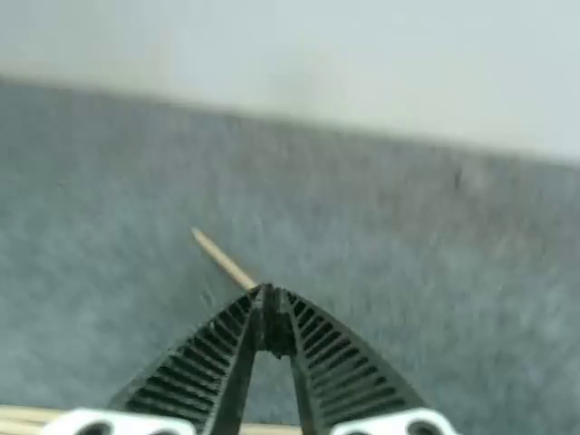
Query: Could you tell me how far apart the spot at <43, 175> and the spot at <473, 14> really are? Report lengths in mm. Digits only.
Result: 350
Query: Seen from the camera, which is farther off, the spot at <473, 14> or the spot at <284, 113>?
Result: spot at <284, 113>
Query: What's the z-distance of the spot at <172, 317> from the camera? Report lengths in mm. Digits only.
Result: 248
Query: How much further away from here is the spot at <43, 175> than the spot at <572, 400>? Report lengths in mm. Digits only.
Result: 152
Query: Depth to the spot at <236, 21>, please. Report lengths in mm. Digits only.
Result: 325
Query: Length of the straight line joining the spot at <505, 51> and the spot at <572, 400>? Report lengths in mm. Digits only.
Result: 213
